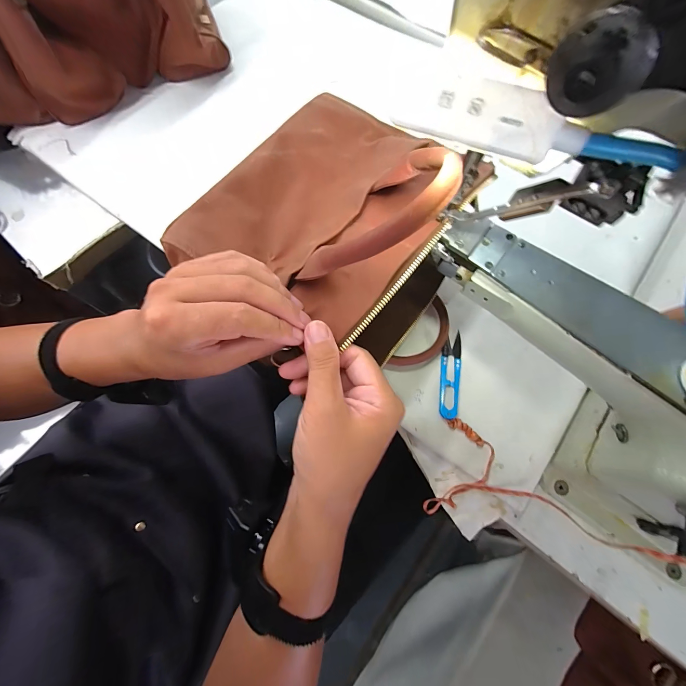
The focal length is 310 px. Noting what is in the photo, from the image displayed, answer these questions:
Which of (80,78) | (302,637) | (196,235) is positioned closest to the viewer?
(302,637)

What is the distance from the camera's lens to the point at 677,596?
1.006ft

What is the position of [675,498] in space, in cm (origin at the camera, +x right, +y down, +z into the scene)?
(24.2, 11.3, 22.2)

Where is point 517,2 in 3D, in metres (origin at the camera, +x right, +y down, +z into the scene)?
(0.064, -0.124, 0.111)

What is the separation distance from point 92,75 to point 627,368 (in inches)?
27.54

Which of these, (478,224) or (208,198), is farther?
(208,198)

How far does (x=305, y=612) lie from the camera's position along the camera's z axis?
20.8cm

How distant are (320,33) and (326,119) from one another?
50.2 centimetres

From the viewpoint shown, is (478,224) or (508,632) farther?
(508,632)

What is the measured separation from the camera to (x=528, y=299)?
231 millimetres

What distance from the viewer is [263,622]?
0.22 m

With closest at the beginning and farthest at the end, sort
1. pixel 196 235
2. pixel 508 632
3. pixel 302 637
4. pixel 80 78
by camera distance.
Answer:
1. pixel 302 637
2. pixel 196 235
3. pixel 80 78
4. pixel 508 632

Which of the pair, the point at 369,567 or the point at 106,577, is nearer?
the point at 106,577

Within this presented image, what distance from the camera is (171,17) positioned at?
16.58 inches

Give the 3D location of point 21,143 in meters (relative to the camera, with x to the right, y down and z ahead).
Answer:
(-0.477, -0.295, 0.453)

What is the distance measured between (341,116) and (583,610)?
0.74 meters

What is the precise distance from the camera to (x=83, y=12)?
39.9 cm

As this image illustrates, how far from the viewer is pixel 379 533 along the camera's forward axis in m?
0.44

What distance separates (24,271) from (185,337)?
553mm

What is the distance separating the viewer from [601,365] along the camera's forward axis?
0.728 feet

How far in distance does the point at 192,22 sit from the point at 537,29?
1.752ft

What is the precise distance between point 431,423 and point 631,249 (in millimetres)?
371

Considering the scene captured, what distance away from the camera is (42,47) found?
378 mm
